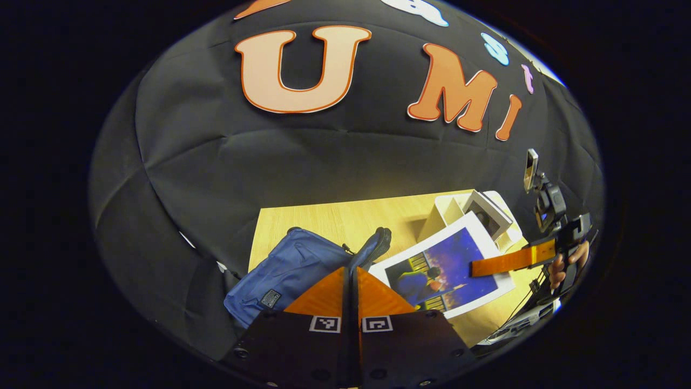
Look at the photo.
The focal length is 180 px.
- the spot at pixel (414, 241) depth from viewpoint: 0.556 m
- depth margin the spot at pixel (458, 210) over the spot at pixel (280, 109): 0.076 m
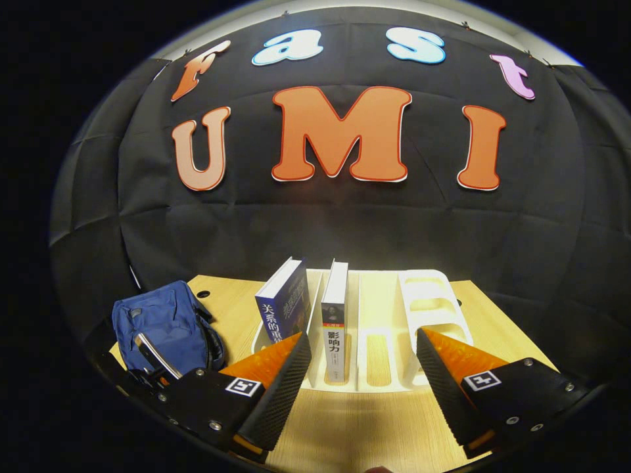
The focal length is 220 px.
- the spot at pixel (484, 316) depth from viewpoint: 0.411 m
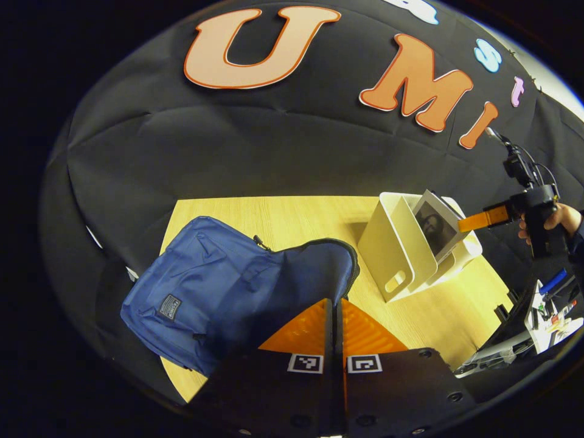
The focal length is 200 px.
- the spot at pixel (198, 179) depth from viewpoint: 0.552 m
